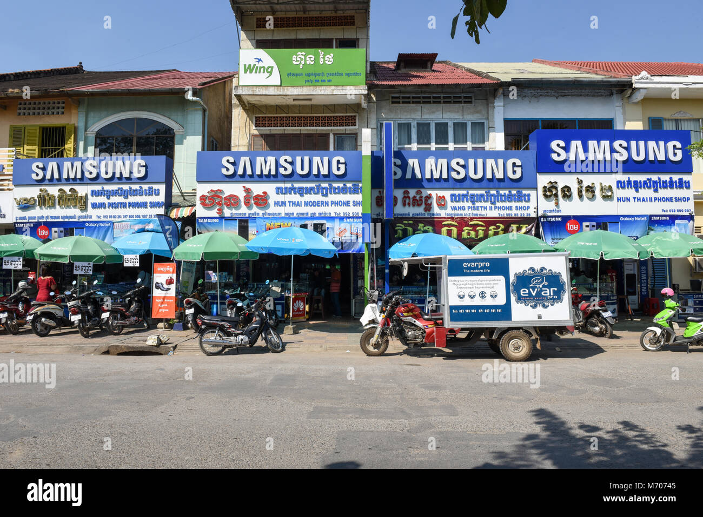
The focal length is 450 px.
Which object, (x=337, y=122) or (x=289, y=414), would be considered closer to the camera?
(x=289, y=414)

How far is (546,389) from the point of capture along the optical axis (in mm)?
7234

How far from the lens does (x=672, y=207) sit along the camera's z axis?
15.6 m

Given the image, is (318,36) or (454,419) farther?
(318,36)

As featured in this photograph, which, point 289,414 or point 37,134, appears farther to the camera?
point 37,134

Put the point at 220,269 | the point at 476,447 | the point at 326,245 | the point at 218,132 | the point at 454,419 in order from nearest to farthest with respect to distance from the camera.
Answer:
the point at 476,447 → the point at 454,419 → the point at 326,245 → the point at 220,269 → the point at 218,132

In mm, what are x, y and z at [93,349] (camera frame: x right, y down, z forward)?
(-6517, 2311, 11359)

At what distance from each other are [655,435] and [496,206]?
11.6 meters

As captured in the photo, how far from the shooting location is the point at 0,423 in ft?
17.6

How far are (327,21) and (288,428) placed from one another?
17.3m

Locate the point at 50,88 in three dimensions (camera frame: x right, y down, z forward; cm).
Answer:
(-1223, -689, 1822)

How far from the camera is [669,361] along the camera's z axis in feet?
31.7

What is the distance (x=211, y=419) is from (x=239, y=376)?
8.81ft

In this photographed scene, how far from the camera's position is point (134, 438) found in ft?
16.1

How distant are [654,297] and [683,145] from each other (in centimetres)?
549

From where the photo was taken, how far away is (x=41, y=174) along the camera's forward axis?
1639 centimetres

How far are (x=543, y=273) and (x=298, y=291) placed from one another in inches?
336

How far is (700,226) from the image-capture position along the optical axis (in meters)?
16.8

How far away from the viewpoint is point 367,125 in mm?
17797

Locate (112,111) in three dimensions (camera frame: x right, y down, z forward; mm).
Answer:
(-9722, -5976, 18250)

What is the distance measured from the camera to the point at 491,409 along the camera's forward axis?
6.13 m

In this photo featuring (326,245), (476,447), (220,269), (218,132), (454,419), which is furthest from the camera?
(218,132)

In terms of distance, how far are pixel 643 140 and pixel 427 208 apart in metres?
7.97
